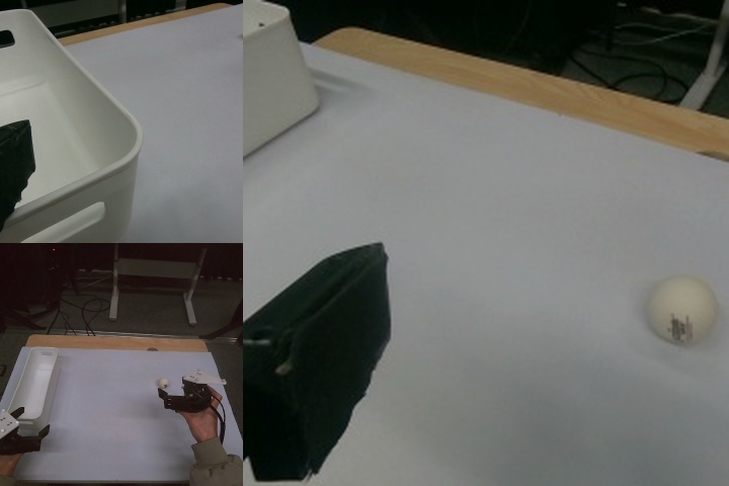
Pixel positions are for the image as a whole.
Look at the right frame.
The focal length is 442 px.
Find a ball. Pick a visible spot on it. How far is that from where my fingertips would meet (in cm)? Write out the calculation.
Where the fingertips would meet: at (566, 268), depth ≈ 11.2 cm
Ball: at (681, 308), depth ≈ 24.7 cm
Ahead = object depth − fingertip depth = 24.7 − 11.2 = 13.5 cm
Right of the fingertips ≈ 7.5 cm
Down from the fingertips ≈ 3.1 cm
Distance = √(ahead² + right² + down²) = √(13.5² + 7.5² + 3.1²) = 15.8 cm
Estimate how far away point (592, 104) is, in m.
0.482
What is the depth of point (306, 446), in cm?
6.3
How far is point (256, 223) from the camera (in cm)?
34.6
